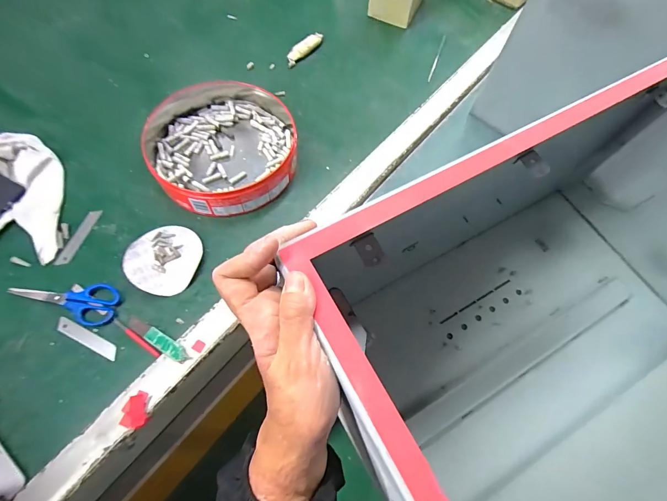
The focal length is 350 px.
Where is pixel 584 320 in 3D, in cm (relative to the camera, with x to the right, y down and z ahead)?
(37.9, 10.6, 52.6)

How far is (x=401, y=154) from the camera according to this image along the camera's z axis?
25.01 inches

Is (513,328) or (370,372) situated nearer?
(370,372)

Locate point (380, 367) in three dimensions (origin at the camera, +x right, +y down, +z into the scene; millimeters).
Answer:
(69, 171, 507)

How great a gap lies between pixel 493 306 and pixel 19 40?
121.0 centimetres

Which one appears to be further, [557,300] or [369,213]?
[557,300]

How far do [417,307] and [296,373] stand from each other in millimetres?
366

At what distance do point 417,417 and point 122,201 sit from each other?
0.57 m

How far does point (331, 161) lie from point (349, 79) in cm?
20.5

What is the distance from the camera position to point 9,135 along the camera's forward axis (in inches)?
23.68

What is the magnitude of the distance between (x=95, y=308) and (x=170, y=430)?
581mm

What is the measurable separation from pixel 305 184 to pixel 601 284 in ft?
1.68

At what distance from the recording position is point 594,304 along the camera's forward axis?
539mm

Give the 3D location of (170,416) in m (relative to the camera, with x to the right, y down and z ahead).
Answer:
(-0.241, 0.245, 0.514)

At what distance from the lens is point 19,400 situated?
45.6cm

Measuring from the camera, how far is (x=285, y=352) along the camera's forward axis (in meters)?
0.20

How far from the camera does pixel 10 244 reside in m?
0.54

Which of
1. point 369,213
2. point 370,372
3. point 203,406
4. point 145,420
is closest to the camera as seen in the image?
point 370,372

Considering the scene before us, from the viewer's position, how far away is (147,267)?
532mm

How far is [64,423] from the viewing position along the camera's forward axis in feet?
1.53

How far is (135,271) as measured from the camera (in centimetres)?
51.8

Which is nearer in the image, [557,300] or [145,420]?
[145,420]

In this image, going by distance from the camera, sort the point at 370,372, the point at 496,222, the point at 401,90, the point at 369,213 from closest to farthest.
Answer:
the point at 370,372
the point at 369,213
the point at 496,222
the point at 401,90
